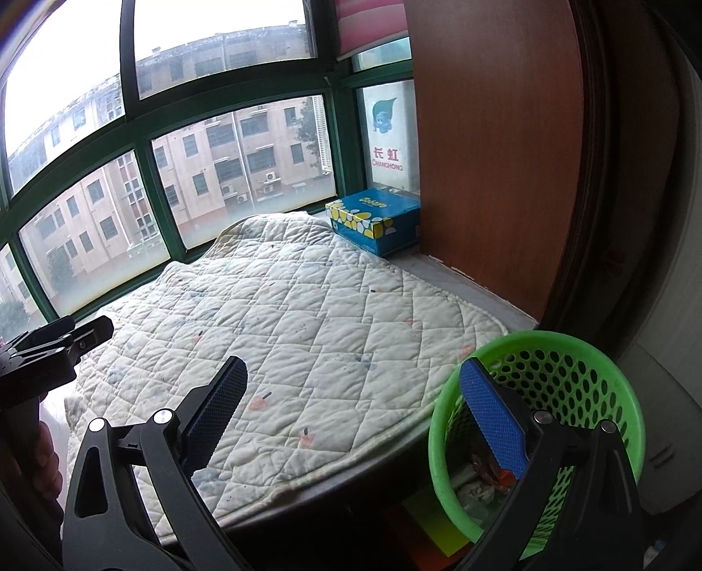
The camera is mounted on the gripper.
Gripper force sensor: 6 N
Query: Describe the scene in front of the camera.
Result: A pale quilted cover with a faint pattern is spread over a wide ledge beside large green-framed windows, with a colorful box in the far corner. A plastic basket stands at the lower right near a brown wooden panel. Outside the windows is a multi-story building, and black gripper parts reach in from the bottom of the view.
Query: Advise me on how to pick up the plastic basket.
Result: Grip it by its rim and keep it upright so the things inside don't spill out.
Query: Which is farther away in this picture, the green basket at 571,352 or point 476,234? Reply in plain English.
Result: I'd go with point 476,234.
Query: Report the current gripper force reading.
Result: 6 N
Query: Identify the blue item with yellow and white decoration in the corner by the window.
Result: It is a box with a printed design.
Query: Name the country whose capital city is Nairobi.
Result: Kenya
